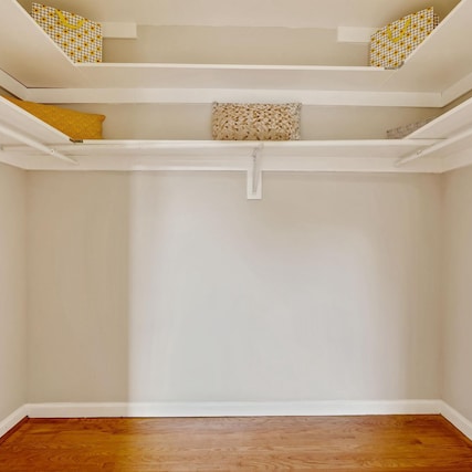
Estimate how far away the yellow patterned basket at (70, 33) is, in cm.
182.2
